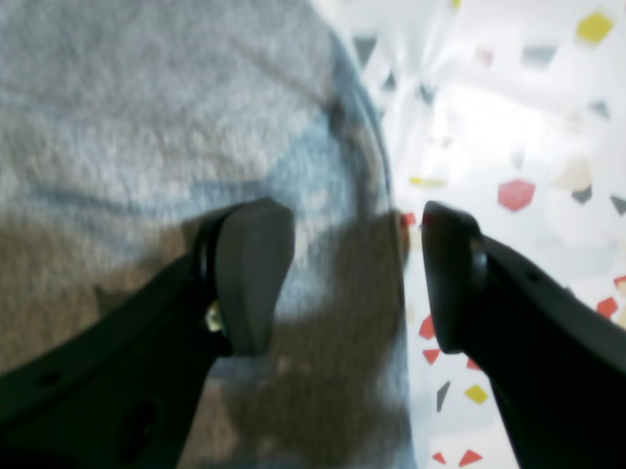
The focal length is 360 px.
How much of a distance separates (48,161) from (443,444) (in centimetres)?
15.6

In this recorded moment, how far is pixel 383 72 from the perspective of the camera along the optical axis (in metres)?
0.106

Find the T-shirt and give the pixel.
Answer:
(90, 118)

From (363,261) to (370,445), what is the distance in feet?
0.212

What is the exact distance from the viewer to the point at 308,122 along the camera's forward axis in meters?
0.107

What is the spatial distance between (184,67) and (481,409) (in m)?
0.149

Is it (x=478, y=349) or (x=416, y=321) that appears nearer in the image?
(x=478, y=349)

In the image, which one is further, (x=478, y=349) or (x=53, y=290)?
(x=53, y=290)

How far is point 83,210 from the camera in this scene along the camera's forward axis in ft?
0.349

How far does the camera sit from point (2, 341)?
11.0 centimetres

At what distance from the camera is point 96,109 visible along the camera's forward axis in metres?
0.102

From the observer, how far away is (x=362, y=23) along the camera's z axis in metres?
0.104

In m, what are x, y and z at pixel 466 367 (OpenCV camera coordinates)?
(0.055, 0.048, 0.124)

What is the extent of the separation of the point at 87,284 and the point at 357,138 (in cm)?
9.0

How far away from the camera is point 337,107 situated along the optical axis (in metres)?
0.106

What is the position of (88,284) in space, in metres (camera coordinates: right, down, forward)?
(-0.065, 0.015, 0.109)

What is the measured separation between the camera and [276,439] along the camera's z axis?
0.119 m
